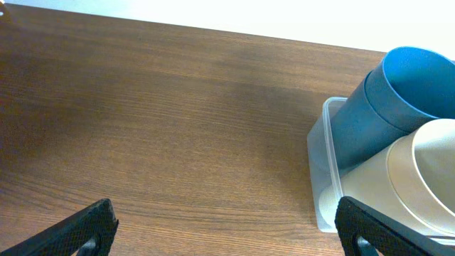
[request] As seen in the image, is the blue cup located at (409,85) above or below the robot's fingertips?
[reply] above
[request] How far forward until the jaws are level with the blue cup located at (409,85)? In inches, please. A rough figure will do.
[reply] 7 inches
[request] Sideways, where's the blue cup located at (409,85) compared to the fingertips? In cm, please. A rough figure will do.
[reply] right by 21 centimeters
